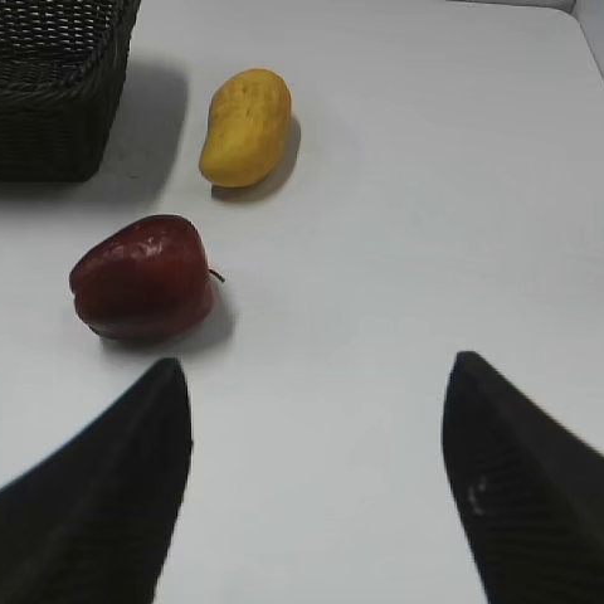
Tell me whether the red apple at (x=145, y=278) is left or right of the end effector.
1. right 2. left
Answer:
2. left
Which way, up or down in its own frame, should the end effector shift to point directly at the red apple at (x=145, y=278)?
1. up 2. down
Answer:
2. down
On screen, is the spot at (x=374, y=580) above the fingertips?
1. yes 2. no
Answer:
2. no
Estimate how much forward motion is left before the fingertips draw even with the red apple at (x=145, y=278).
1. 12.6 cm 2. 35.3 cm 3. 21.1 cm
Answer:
3. 21.1 cm
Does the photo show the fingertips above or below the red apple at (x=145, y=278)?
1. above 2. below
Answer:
2. below
